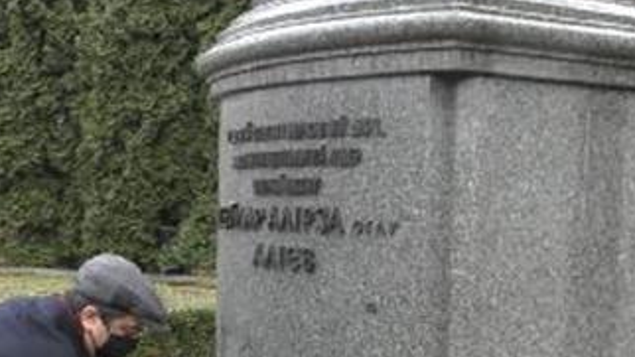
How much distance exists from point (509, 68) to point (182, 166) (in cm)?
809

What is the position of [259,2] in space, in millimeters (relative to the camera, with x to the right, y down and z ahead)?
(-201, -599, 4766)

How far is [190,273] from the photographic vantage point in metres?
11.5

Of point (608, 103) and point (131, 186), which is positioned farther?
point (131, 186)

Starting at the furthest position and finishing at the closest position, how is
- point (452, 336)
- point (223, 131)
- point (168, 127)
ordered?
point (168, 127) > point (223, 131) > point (452, 336)

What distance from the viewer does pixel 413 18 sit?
3836 millimetres

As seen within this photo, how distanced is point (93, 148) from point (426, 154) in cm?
858

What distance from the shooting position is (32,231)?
12961 millimetres

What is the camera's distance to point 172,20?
466 inches

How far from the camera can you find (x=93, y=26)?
12.2 m

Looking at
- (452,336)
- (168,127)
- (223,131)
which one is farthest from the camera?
(168,127)

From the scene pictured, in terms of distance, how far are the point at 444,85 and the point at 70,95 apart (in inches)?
372

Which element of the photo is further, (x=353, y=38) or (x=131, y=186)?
(x=131, y=186)

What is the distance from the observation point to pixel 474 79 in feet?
12.7

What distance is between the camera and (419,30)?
12.5 ft

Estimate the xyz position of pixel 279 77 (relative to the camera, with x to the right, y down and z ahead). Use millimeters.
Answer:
(-121, -310, 4299)

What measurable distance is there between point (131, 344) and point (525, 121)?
1291 millimetres

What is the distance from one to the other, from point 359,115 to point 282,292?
24.4 inches

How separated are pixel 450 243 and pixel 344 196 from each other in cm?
39

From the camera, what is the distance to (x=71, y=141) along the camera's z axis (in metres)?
12.8

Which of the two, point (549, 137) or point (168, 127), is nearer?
point (549, 137)

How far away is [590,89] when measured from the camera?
4.15m

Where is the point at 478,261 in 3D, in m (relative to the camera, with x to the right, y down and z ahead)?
(0.44, 0.23, 3.85)
